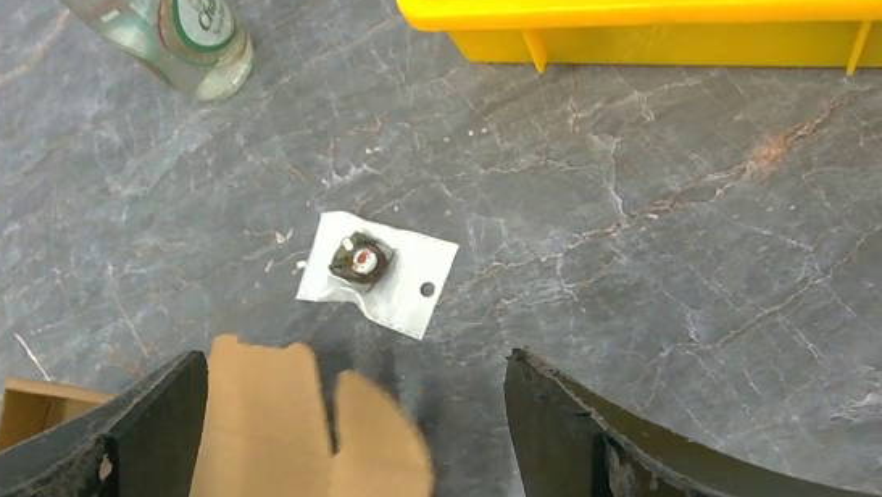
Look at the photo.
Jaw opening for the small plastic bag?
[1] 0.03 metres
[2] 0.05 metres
2
